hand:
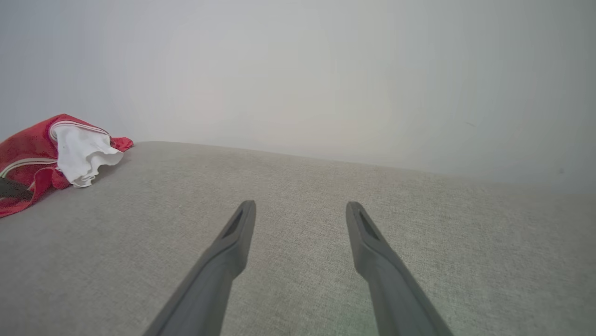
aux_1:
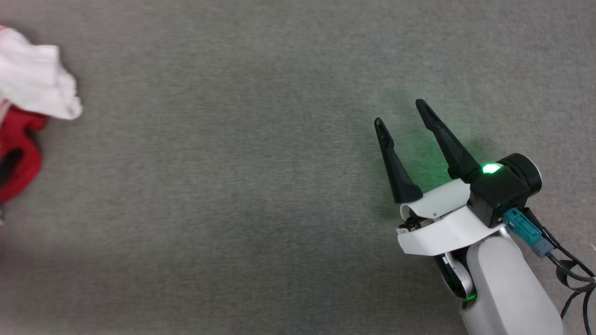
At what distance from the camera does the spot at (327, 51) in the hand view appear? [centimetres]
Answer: 40.4
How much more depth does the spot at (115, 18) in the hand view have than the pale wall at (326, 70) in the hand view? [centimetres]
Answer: 13.8
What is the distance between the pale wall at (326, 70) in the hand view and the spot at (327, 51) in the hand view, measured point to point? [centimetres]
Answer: 3.2
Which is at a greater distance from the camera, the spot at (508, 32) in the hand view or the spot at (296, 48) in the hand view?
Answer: spot at (296, 48) in the hand view
